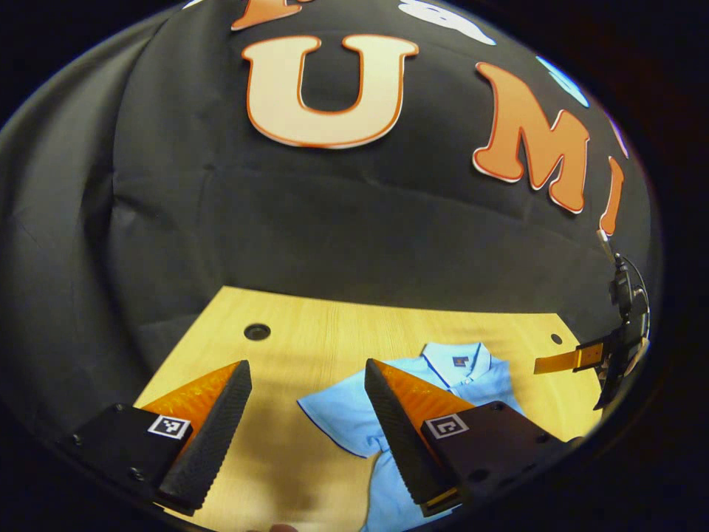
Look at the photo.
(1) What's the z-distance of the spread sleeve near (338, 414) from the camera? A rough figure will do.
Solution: About 29 cm
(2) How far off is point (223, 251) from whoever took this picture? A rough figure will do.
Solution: About 48 cm
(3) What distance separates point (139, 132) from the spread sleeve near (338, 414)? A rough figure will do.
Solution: About 65 cm
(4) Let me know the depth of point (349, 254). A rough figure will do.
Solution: About 48 cm
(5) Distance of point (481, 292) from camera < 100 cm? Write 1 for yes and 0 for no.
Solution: 1
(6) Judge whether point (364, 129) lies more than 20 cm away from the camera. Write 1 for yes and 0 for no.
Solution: 1
